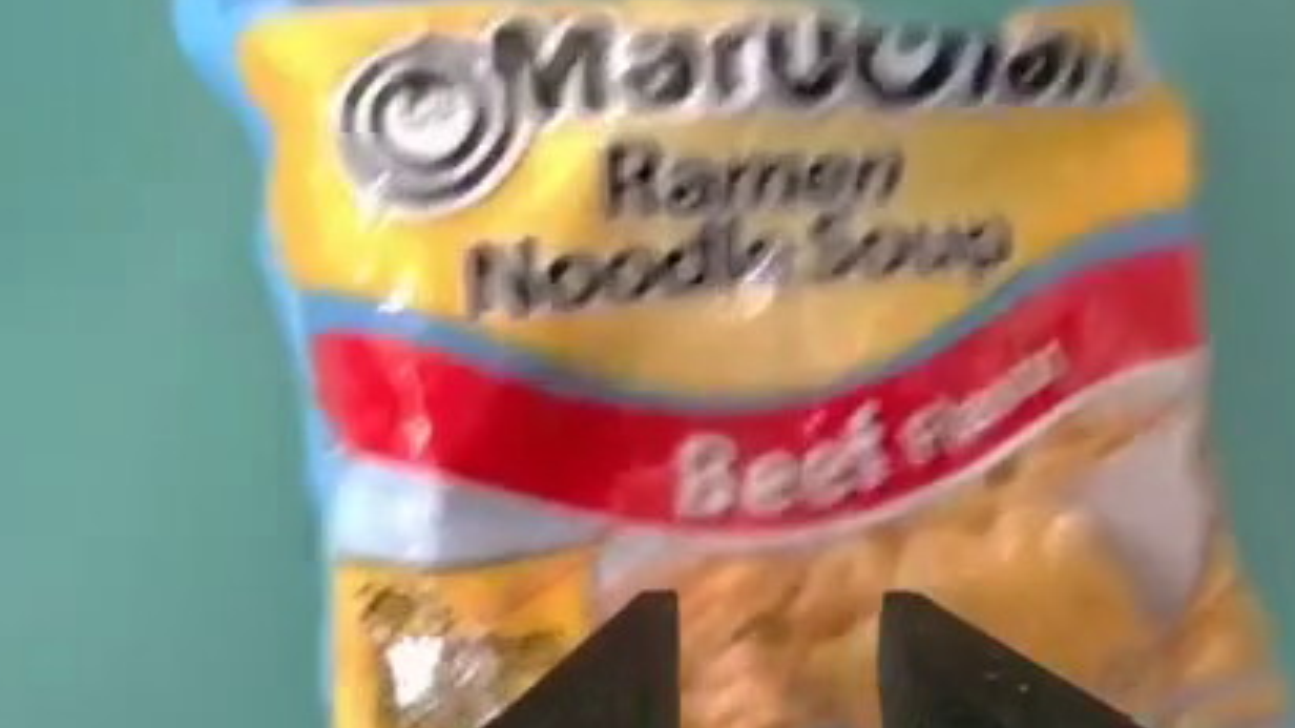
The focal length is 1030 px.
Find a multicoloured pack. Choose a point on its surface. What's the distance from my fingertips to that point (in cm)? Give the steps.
Where the fingertips would meet: at (784, 635), depth ≈ 11.0 cm
Multicoloured pack: at (732, 256), depth ≈ 12.5 cm
Forward = object depth − fingertip depth = 12.5 − 11.0 = 1.5 cm
Right of the fingertips ≈ -0.5 cm
Down from the fingertips ≈ -4.4 cm
Straight-line distance = √(forward² + right² + down²) = √(1.5² + (-0.5)² + (-4.4)²) = 4.7 cm
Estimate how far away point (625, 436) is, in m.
0.127
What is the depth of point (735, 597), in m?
0.129
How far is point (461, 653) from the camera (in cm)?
12.5
